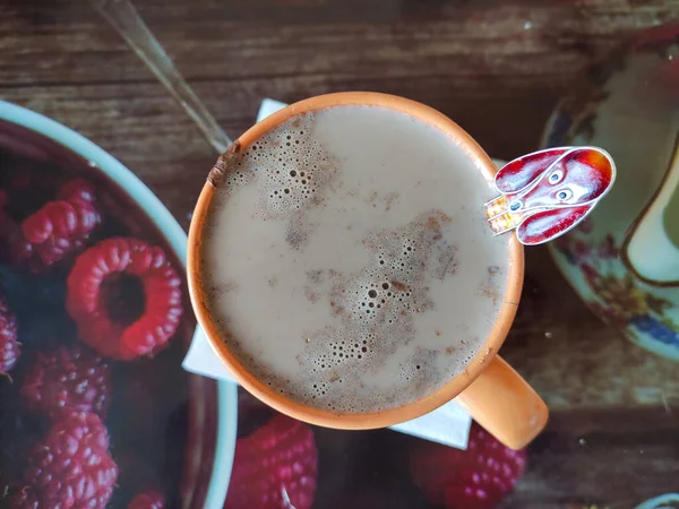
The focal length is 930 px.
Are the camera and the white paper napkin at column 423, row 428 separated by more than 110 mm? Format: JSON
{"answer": true}

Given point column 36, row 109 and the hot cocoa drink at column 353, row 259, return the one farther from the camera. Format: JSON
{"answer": "point column 36, row 109"}

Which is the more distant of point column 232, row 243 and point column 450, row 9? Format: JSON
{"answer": "point column 450, row 9"}

